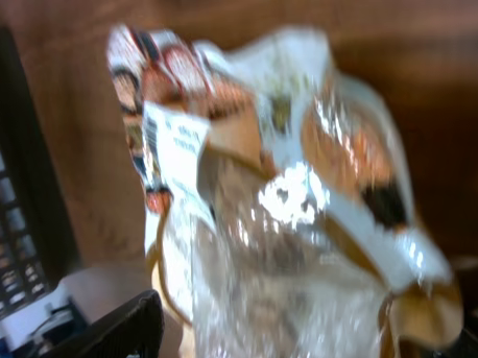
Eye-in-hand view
[INFO] the crinkled pouch from gripper fingertips: 0.5 in
